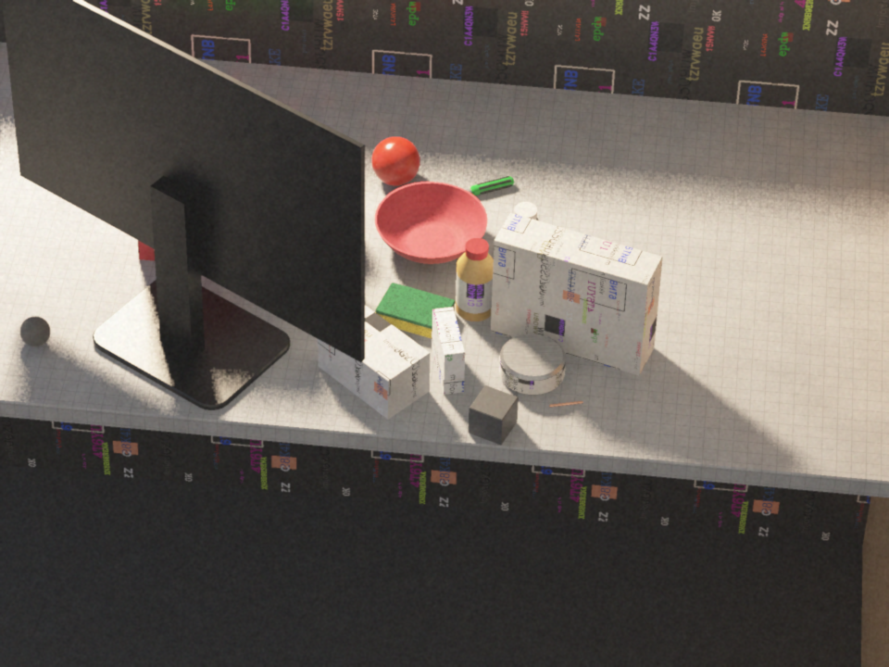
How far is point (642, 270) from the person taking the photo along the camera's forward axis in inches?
153.36

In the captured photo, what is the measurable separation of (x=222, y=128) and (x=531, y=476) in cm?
141.5

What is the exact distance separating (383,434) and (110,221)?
44.8 centimetres

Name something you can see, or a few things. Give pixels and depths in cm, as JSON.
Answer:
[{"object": "bottle", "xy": [474, 282], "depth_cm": 400.7}, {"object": "block", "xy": [493, 415], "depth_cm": 386.9}]

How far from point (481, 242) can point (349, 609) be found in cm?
105.7

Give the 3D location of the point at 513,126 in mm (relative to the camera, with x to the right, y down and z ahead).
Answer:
(97, -291, 4341)

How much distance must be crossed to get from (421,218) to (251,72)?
0.40 metres

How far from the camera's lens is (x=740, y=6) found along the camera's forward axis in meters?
4.26

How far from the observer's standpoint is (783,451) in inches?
153.49

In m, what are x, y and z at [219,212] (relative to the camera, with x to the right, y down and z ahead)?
(-0.278, -0.149, 3.805)

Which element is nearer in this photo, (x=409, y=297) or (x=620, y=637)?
(x=409, y=297)

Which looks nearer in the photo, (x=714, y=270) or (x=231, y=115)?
(x=231, y=115)

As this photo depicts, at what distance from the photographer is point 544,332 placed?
4.00 metres

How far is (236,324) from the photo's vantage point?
4.03 metres

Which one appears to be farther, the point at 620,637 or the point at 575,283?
the point at 620,637

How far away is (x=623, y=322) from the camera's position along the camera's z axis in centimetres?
393.7

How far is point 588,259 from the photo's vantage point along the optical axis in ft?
12.82

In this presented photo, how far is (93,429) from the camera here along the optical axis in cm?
500.3
